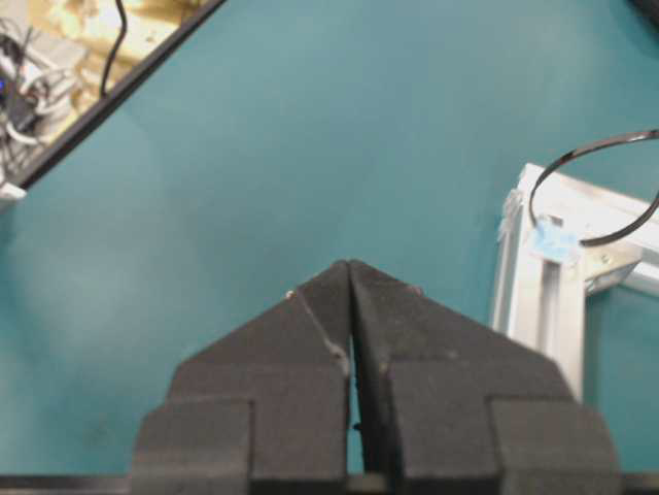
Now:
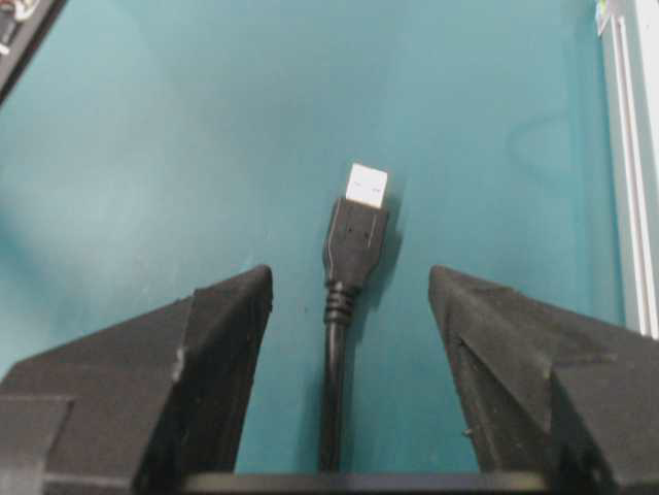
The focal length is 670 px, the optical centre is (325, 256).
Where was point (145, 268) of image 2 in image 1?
[124, 341]
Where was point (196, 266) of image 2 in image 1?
[162, 347]
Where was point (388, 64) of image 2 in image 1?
[339, 230]
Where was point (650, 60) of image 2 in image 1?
[521, 264]
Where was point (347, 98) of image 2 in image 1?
[304, 248]
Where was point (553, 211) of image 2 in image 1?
hidden
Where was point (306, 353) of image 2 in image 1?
hidden
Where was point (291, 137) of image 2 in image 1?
[256, 268]
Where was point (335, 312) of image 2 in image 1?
hidden
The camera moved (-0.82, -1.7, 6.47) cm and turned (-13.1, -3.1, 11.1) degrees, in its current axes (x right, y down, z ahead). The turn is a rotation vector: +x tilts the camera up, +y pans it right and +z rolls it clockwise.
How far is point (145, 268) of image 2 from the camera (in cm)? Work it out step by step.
Same point in image 1: (124, 341)
Lens distortion: small
Without the rotation = (124, 341) rotated by (13.1, 3.1, -11.1) degrees = (169, 221)
Disparity in y = 221 − 268 = -47 px
Pixels from centre = 221 − 256 = -35 px
Depth = (focal length × move down − pixels from centre × move ahead) / disparity = (670 × (-1.7) − (-35) × 6.47) / (-47) = (-1139 − (-226.45)) / (-47) = -912.55 / (-47) = 19.4 cm
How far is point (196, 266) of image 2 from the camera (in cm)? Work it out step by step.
Same point in image 1: (162, 347)
Lens distortion: small
Without the rotation = (162, 347) rotated by (13.1, 3.1, -11.1) degrees = (207, 219)
Disparity in y = 219 − 266 = -47 px
Pixels from centre = 219 − 256 = -37 px
Depth = (focal length × move down − pixels from centre × move ahead) / disparity = (670 × (-1.7) − (-37) × 6.47) / (-47) = (-1139 − (-239.39)) / (-47) = -899.61 / (-47) = 19.1 cm
